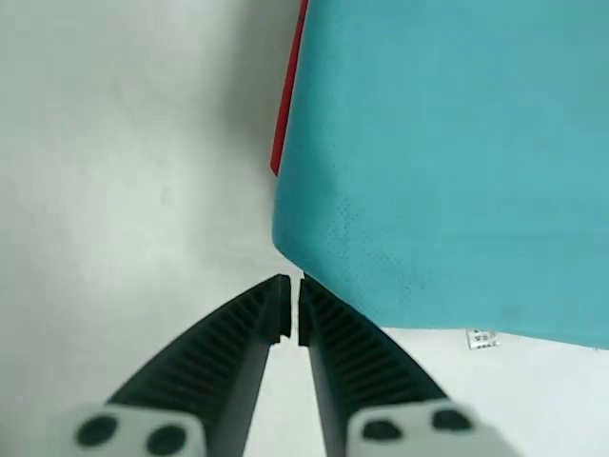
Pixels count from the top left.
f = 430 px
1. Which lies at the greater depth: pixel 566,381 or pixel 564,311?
pixel 566,381
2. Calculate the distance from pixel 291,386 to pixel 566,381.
5.6 inches
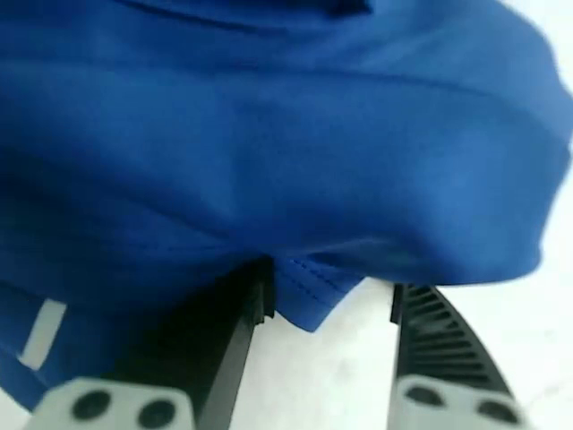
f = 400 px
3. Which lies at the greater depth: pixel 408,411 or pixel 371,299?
pixel 371,299
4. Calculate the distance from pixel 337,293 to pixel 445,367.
1.5 inches
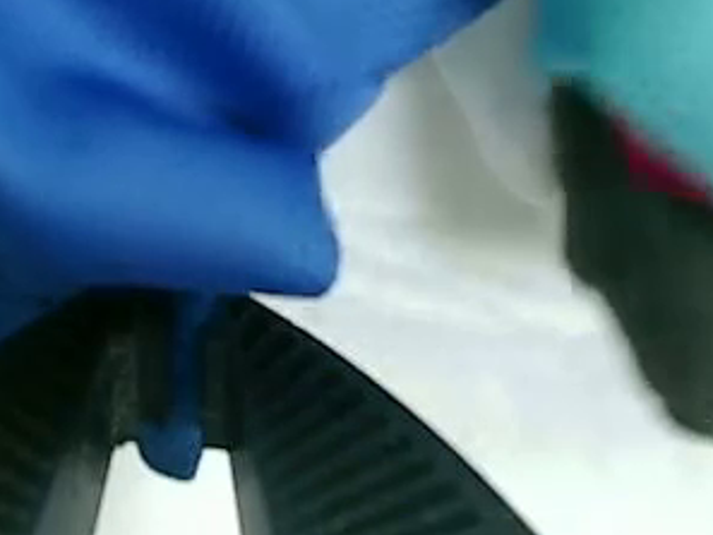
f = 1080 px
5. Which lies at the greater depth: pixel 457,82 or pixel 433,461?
pixel 457,82
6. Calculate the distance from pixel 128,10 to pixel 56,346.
1.5 inches
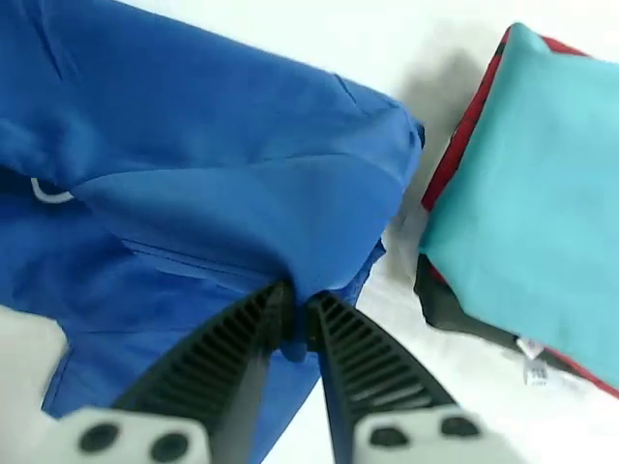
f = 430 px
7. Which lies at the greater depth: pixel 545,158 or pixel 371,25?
pixel 371,25
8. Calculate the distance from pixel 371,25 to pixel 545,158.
4.9 inches
